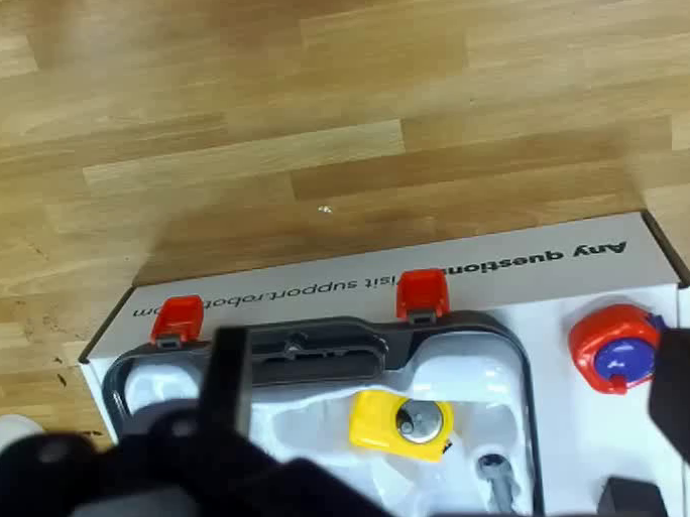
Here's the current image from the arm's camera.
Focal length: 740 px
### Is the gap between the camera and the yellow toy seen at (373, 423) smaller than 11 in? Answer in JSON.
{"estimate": false}

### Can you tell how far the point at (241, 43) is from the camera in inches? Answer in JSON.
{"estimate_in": 21.1}

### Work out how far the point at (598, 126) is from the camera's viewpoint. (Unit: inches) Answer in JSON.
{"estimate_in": 21.2}

